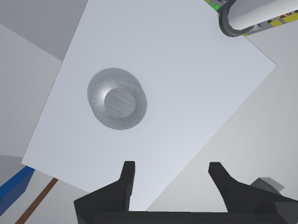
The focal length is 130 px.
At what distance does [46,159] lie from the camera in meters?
0.46

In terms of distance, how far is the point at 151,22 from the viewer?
0.33 m

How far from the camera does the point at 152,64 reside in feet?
1.20

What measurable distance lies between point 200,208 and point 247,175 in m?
0.78

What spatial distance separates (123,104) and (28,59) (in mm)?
1343

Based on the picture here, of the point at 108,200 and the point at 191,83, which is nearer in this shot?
the point at 108,200

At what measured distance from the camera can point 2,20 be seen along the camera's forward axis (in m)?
1.07

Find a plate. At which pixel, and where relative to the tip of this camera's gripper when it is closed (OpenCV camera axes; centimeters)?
[119, 102], offset (-11.1, -7.5, 28.7)

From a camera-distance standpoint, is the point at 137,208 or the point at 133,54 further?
the point at 137,208

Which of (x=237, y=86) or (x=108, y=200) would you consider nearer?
(x=108, y=200)

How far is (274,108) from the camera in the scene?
135.3cm

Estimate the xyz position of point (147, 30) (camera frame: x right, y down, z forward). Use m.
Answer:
(-0.004, -0.212, 0.339)

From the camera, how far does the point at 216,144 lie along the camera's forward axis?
148.3cm

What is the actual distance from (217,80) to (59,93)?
47.3 cm

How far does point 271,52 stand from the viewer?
3.861 feet

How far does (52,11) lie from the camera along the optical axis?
1055 millimetres

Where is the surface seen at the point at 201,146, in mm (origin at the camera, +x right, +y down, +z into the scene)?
(185, 122, 456)

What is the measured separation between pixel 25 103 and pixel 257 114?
238.3cm
